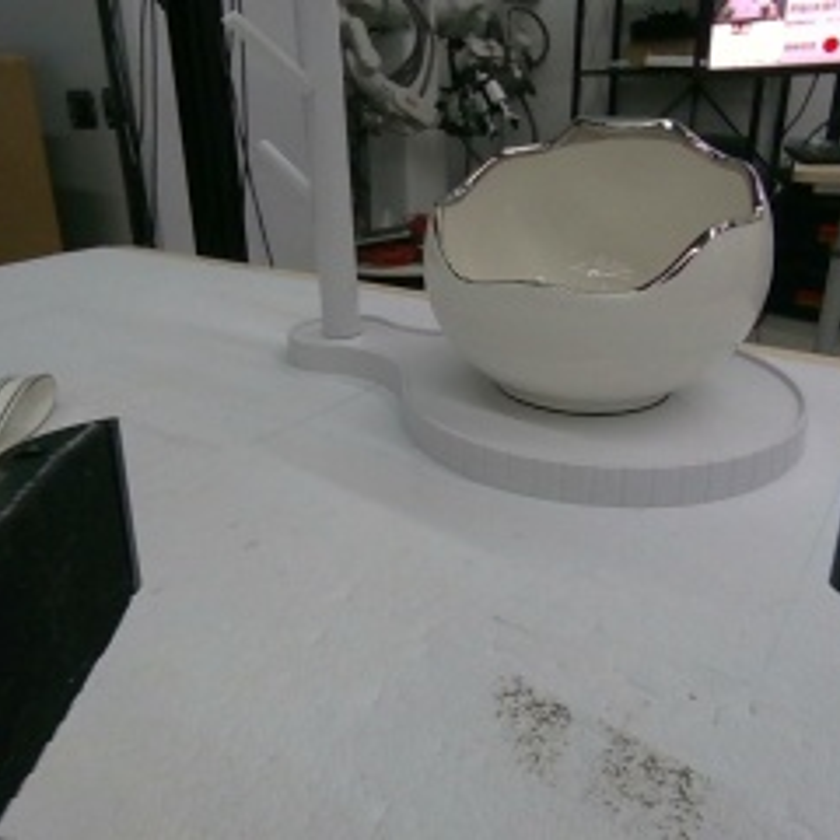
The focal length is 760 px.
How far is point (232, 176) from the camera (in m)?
1.59
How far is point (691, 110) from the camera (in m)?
2.68
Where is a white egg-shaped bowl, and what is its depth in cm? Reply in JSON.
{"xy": [600, 239], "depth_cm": 34.8}
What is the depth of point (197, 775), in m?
0.16
